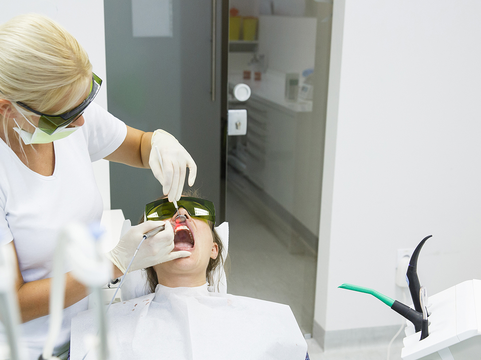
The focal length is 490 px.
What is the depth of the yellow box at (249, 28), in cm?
217.4
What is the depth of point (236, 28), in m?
2.164
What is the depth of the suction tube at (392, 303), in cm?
105.6
